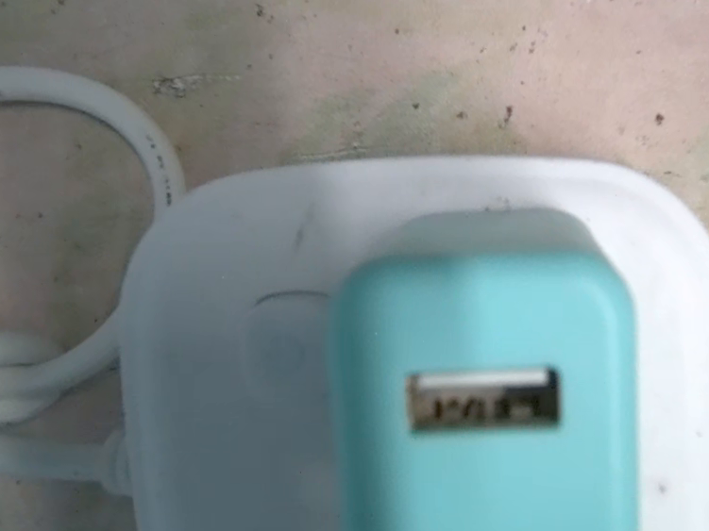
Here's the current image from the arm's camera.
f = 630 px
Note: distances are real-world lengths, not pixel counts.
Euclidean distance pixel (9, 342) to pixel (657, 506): 12.4 cm
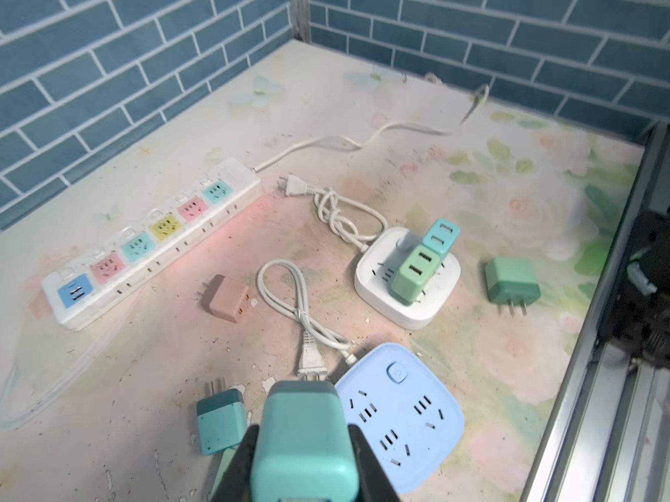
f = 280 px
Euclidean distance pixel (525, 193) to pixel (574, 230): 7.2 cm
